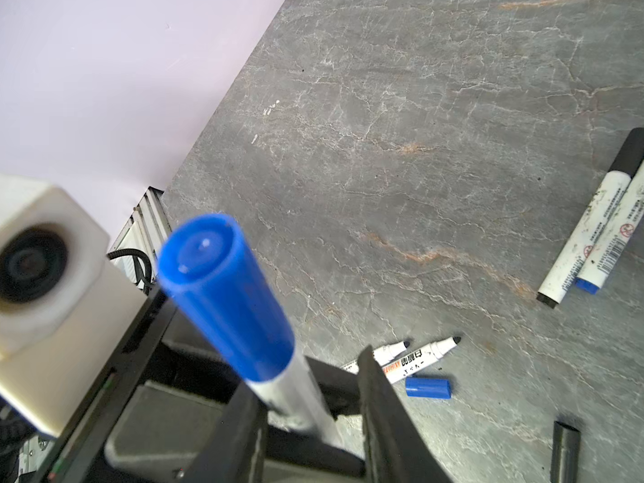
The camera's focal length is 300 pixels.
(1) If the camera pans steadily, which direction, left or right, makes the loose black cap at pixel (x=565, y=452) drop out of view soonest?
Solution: Left.
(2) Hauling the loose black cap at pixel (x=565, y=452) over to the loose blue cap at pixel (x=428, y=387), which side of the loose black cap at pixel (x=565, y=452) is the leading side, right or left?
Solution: Left.
